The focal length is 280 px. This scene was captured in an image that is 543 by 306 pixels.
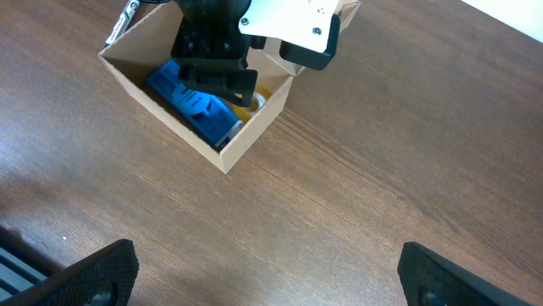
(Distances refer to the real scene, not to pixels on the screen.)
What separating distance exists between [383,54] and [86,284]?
52.0cm

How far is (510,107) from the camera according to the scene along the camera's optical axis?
0.473 meters

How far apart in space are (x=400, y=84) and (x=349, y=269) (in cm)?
31.1

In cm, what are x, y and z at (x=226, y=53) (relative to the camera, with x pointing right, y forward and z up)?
(-3.2, 21.1, 7.5)

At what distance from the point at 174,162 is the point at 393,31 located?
1.443 feet

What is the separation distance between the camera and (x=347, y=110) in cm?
44.3

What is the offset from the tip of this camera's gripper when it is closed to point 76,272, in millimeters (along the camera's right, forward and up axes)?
(-48, -27, 5)

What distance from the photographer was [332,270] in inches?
14.75

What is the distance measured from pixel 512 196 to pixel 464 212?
0.298 ft

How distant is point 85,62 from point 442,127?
580 mm

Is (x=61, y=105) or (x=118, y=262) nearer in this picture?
(x=118, y=262)

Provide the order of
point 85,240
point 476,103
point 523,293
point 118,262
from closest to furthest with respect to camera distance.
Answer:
point 118,262, point 85,240, point 523,293, point 476,103

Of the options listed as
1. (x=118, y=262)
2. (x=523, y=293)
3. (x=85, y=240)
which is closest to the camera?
(x=118, y=262)

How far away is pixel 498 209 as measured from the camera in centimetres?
42.2

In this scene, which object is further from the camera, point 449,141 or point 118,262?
point 449,141

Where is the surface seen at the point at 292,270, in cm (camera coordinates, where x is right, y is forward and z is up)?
(3.1, 37.0, -15.9)

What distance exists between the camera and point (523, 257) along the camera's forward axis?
405 millimetres

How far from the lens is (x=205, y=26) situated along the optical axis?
20.9cm

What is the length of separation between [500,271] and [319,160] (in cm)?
30.6

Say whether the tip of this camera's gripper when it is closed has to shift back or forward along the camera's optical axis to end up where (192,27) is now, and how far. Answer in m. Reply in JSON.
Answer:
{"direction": "forward", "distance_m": 0.130}

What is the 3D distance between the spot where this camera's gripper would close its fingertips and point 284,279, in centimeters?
30.3

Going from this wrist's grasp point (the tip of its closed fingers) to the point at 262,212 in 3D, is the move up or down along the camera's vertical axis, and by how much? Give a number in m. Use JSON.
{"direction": "down", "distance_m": 0.050}

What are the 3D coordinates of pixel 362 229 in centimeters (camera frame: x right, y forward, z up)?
(13.4, 39.3, -11.1)

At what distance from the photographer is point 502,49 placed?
506mm

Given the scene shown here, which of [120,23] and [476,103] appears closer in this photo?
[120,23]

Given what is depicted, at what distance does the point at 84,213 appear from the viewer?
0.365 metres

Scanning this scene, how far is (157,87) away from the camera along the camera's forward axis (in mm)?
397
